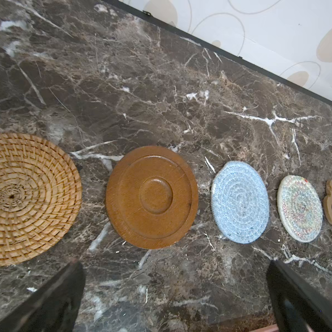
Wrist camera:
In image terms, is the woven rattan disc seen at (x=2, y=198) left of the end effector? yes
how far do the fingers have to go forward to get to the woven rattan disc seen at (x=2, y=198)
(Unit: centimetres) 7 cm
